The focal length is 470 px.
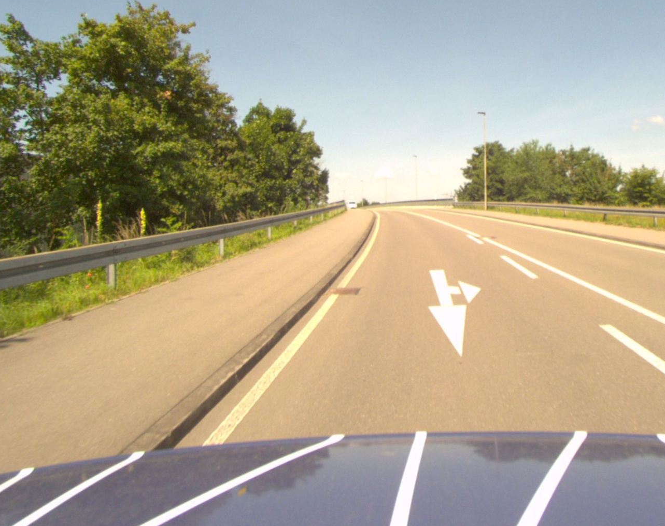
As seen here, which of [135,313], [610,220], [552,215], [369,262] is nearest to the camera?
[135,313]

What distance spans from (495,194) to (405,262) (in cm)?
3541

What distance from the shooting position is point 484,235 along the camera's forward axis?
17743 millimetres

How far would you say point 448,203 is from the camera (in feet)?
177

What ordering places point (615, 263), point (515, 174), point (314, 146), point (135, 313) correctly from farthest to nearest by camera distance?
point (314, 146) > point (515, 174) > point (615, 263) > point (135, 313)

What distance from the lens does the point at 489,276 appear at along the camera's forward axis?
906 cm

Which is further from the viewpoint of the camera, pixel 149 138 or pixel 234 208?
pixel 234 208

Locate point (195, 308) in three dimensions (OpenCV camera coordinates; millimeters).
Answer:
(-1779, 588, 7165)

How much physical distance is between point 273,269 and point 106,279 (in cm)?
297

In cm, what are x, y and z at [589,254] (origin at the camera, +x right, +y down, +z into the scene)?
(662, -15, 1118)

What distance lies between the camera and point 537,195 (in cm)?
3405

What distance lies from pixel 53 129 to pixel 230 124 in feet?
31.7

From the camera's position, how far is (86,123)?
11287 mm

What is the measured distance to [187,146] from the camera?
1410 cm

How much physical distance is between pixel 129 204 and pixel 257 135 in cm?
1471

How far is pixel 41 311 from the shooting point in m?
7.12

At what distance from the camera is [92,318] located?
22.2ft

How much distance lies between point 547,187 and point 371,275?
30.3 meters

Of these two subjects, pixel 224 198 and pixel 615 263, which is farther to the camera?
pixel 224 198

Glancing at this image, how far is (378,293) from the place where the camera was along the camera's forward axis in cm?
817

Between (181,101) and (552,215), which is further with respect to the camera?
(552,215)

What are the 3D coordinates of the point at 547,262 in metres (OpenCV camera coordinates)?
(5.11, 0.02, 10.50)

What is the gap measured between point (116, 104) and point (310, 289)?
8.27m
